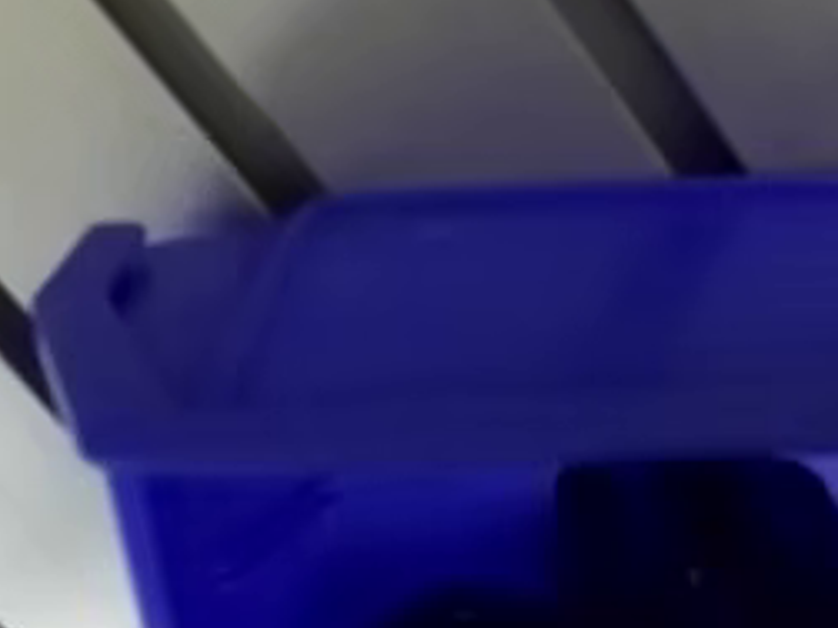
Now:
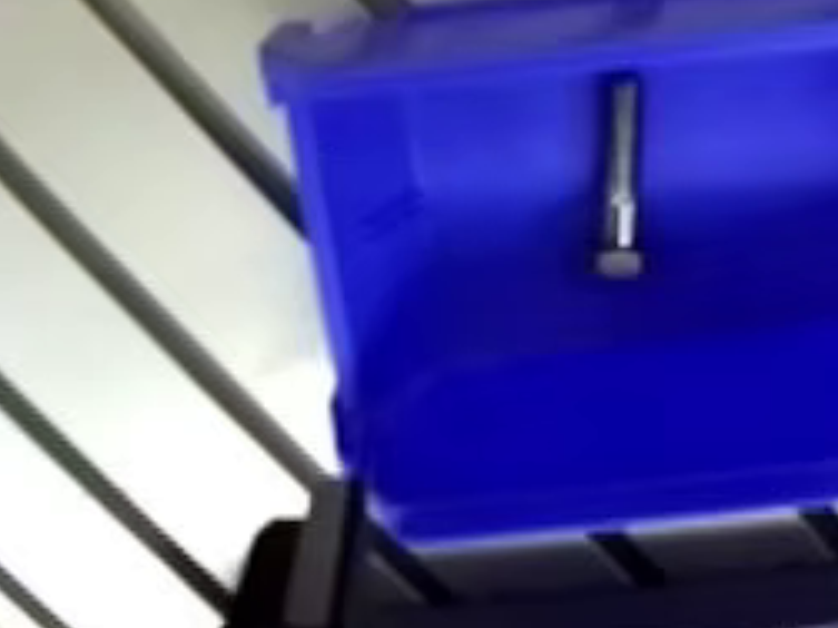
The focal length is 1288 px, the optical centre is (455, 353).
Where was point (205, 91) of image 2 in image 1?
[4, 293]
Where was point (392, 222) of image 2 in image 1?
[276, 533]
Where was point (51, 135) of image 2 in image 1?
out of view
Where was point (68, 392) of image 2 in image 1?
out of view
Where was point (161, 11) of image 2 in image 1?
out of view
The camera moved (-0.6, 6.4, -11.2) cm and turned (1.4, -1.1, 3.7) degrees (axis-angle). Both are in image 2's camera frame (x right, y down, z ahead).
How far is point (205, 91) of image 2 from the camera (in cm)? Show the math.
Match in image 1: (4, 293)
Lens distortion: too large to triangulate
Depth ≈ 30.7 cm
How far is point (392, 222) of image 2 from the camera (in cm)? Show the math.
Match in image 1: (276, 533)
Lens distortion: small
Corrected for the turn = (276, 533) rotated by (-1.4, 1.1, -3.7) degrees = (313, 575)
Disparity in y = 575 − 222 = 353 px
Pixels from centre = 575 − 353 = 222 px
Depth = (focal length × move down − pixels from centre × move ahead) / disparity = (1288 × 6.4 − 222 × (-11.2)) / 353 = (8243.2 − (-2486.4)) / 353 = 10729.6 / 353 = 30.4 cm
